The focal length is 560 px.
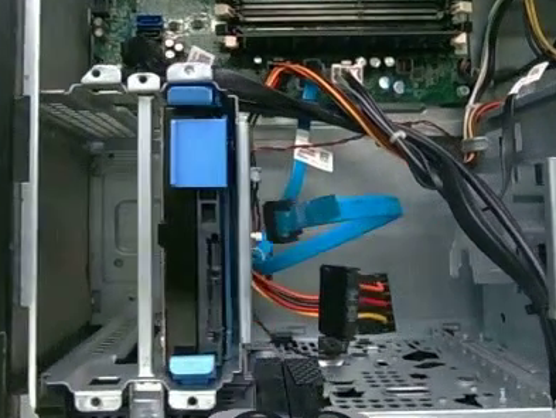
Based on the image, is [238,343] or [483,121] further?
[483,121]

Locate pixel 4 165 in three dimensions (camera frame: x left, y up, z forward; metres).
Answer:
(0.097, 0.015, 0.193)

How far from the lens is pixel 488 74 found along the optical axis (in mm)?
357

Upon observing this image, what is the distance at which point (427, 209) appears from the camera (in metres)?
0.38

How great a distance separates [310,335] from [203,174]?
16.5 centimetres

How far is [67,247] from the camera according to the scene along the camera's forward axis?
0.31 m

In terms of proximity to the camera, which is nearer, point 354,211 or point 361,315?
point 361,315

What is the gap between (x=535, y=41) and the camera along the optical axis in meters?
0.34

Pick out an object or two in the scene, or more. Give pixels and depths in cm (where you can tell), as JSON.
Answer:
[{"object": "grey metal drive cage", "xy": [102, 247], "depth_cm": 36.2}, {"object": "blue plastic carrier bracket", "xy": [194, 247], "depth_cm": 21.8}, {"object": "black connector", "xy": [354, 303], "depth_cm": 19.3}, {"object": "light-blue flat data cable", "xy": [343, 211]}]

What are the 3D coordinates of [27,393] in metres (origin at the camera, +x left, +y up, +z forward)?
(0.090, -0.066, 0.201)

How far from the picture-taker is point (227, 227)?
0.22 meters

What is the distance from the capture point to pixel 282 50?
0.34 metres

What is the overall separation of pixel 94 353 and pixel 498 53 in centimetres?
30.8

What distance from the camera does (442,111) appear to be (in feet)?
1.22

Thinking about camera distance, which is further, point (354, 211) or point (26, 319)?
point (354, 211)

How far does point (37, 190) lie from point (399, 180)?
245 mm

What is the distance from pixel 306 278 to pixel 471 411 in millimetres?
175

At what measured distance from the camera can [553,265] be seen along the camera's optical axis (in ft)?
0.71
